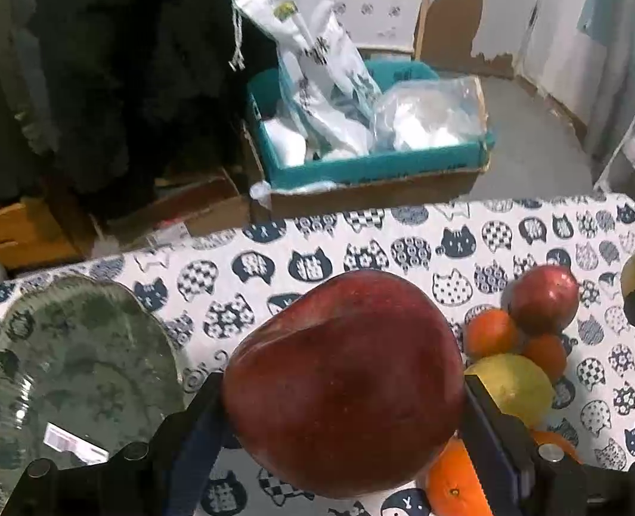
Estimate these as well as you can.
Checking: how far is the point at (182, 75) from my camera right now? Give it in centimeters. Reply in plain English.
About 48.1 cm.
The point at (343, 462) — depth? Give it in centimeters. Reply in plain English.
I'd estimate 7.6 cm.
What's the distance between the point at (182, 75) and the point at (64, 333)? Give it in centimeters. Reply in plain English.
Around 40.1 cm.
